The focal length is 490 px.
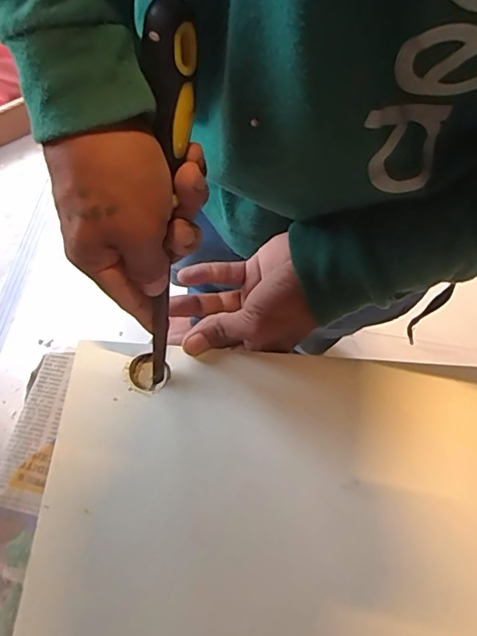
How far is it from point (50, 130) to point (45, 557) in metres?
0.279

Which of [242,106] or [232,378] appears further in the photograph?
[232,378]

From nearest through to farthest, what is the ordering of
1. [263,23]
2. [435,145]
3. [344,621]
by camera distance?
1. [263,23]
2. [435,145]
3. [344,621]

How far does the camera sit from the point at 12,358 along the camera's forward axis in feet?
4.051

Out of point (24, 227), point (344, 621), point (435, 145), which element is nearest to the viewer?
point (435, 145)

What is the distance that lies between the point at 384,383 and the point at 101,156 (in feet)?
0.847

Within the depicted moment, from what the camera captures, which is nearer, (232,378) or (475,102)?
(475,102)

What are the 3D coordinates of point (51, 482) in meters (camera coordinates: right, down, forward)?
(-0.137, 0.120, 0.358)

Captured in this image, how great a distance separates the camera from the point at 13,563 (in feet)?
1.169

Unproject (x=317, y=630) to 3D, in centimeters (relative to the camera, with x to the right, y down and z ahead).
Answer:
(5.3, 21.0, 32.9)

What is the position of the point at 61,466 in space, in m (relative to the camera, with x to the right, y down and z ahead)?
(-0.131, 0.110, 0.363)

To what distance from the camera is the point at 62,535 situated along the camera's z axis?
0.344 metres

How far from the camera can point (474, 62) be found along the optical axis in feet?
0.746

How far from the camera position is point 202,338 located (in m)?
0.379

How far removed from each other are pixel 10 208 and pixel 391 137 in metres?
1.407

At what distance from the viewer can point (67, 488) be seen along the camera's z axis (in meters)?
0.356

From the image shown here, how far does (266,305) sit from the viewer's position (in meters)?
0.348

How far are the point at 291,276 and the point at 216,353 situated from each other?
0.299 feet

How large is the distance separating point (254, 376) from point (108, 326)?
0.907 meters

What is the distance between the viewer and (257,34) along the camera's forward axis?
0.716 feet

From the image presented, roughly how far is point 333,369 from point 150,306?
0.150 meters

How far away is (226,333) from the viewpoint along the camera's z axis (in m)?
0.370
